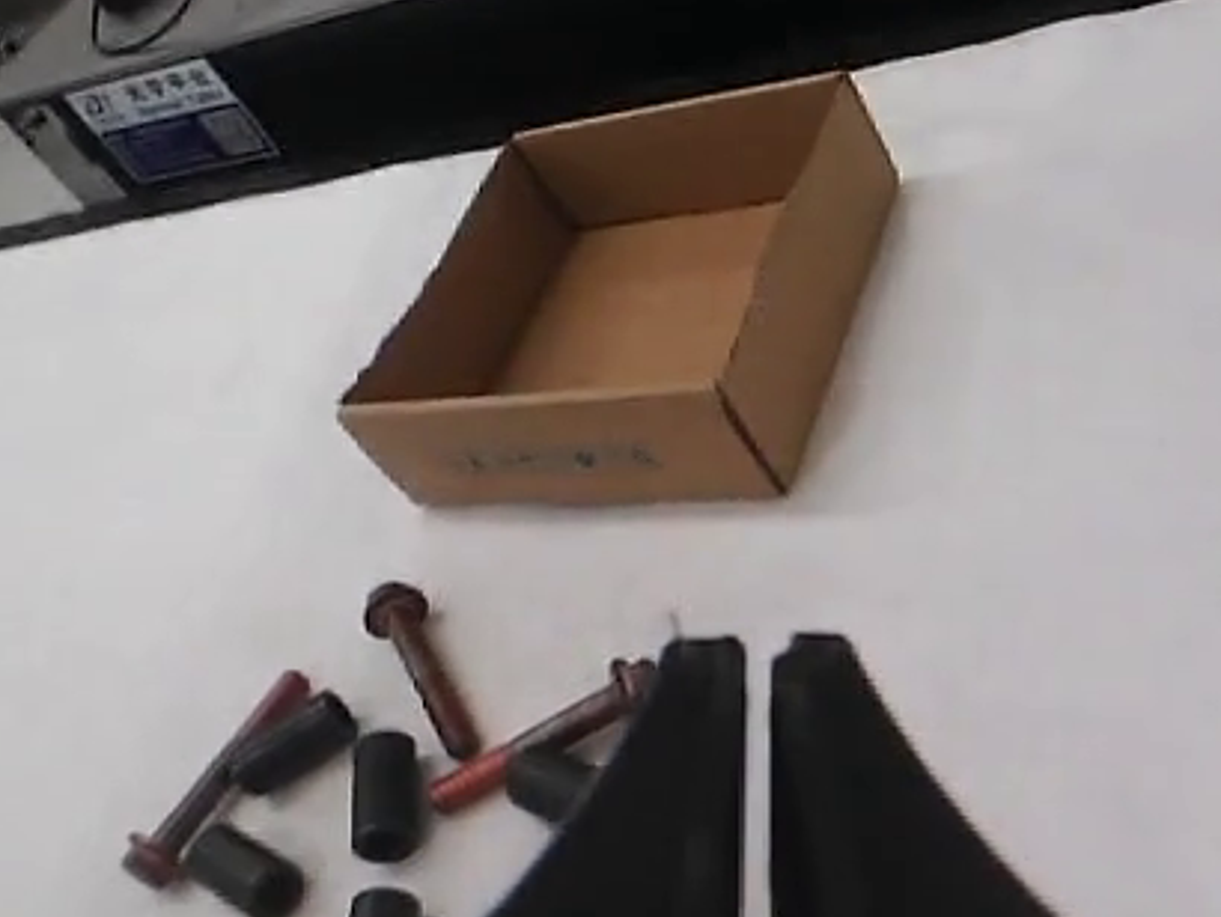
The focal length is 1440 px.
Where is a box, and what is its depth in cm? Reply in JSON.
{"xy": [620, 311], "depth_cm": 54.0}
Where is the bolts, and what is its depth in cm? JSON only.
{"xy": [418, 659], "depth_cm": 43.8}
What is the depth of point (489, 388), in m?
0.540
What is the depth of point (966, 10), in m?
0.622
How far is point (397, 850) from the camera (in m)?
0.397
